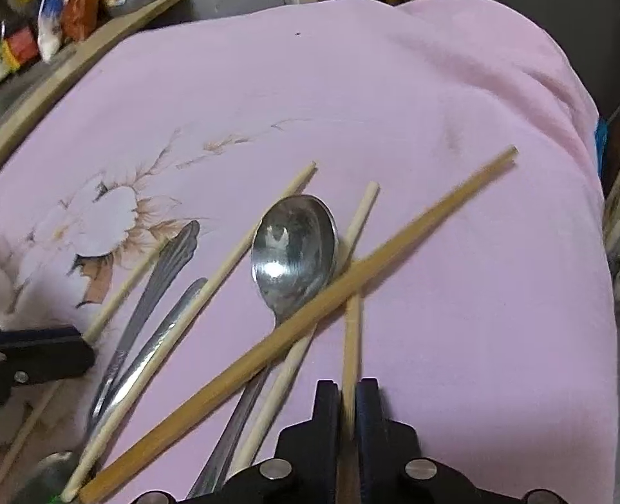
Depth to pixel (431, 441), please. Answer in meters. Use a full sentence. Along the camera's viewing axis, pixel (431, 441) is 0.108m out.
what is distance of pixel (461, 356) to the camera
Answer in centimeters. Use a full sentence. From the viewpoint of this photo, pixel (461, 356) is 12.2cm away.
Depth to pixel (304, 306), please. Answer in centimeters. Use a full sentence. The camera is separated from pixel (304, 306) by 14.0cm.
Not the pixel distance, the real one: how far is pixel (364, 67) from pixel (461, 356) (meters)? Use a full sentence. Pixel (364, 67) and pixel (461, 356) are 0.198m apart.
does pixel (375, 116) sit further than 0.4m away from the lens No.
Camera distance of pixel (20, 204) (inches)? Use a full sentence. The distance between the lens and pixel (20, 204) is 10.3in.
